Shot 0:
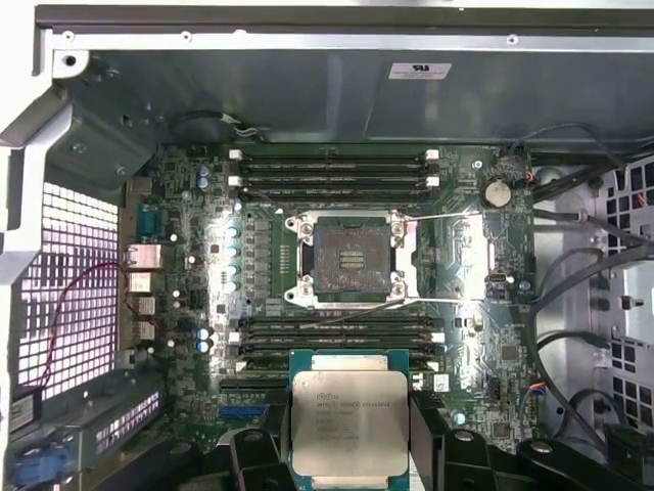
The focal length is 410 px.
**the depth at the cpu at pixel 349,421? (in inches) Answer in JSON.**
{"estimate_in": 5.7}

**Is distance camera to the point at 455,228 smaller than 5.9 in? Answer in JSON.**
{"estimate": false}

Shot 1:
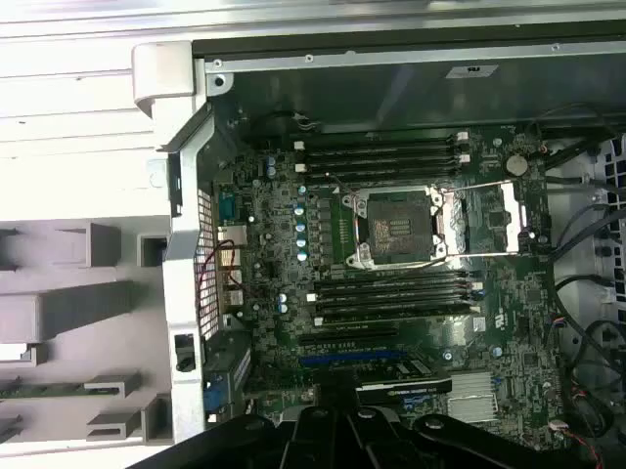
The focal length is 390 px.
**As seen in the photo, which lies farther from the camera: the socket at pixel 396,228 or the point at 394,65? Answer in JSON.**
{"estimate": "socket at pixel 396,228"}

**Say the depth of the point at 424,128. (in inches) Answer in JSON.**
{"estimate_in": 14.3}

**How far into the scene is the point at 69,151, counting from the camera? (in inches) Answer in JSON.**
{"estimate_in": 14.7}

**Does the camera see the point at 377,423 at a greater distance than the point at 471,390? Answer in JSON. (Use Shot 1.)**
{"estimate": false}

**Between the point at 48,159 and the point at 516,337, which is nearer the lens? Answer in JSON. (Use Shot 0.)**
{"estimate": "point at 48,159"}

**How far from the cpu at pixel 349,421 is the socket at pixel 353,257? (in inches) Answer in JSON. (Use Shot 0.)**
{"estimate_in": 7.0}

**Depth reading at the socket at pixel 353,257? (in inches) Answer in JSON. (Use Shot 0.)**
{"estimate_in": 12.3}

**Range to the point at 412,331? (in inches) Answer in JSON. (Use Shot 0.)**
{"estimate_in": 12.1}

